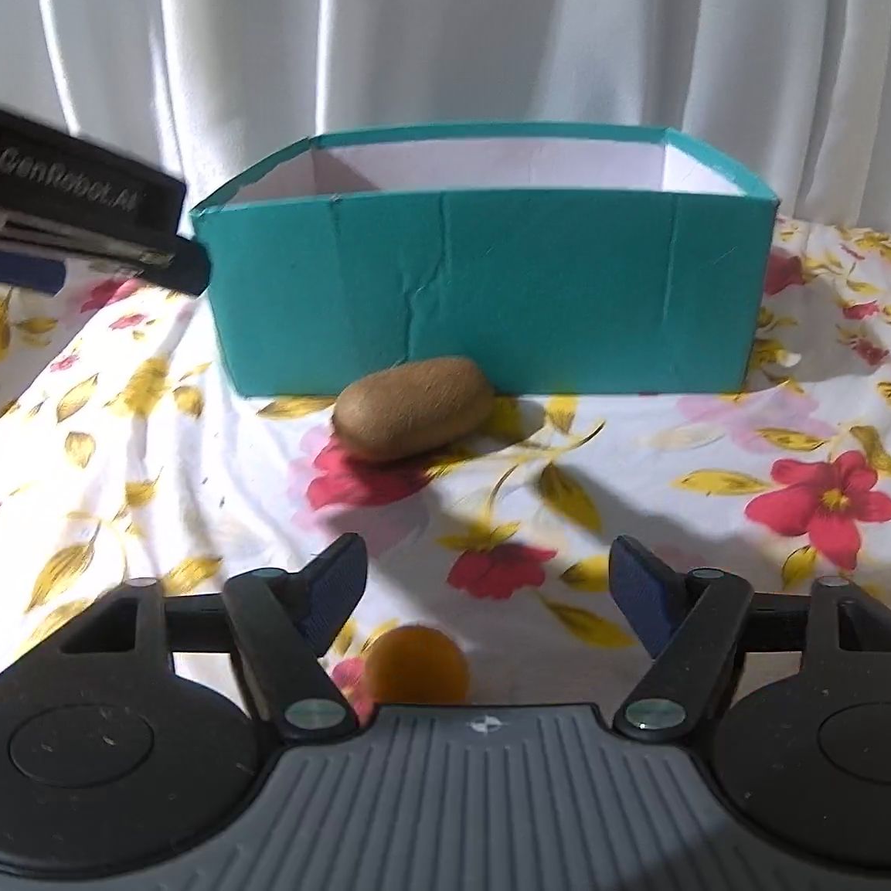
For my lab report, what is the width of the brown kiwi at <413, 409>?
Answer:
roughly 1.6 inches
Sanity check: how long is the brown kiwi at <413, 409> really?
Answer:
My estimate is 2.9 inches.
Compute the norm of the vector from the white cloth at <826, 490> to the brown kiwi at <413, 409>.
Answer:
Just about 7.4 inches.
